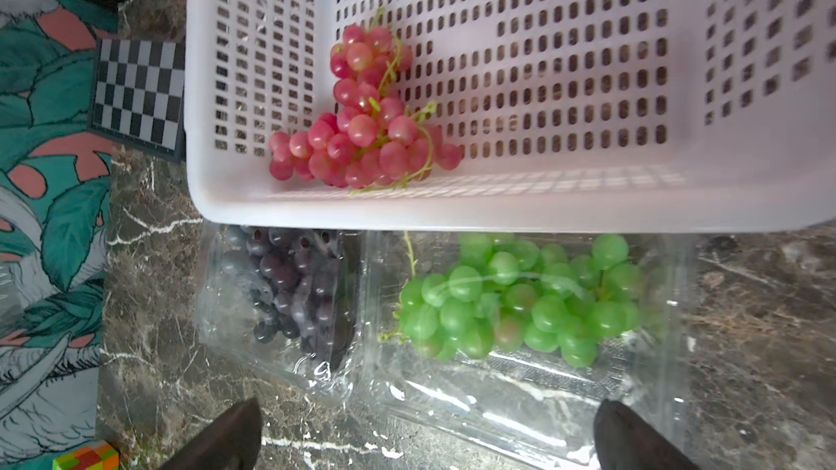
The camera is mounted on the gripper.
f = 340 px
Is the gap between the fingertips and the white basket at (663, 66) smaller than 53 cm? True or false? True.
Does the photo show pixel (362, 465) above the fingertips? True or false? False.
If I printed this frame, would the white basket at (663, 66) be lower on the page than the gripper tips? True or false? False.
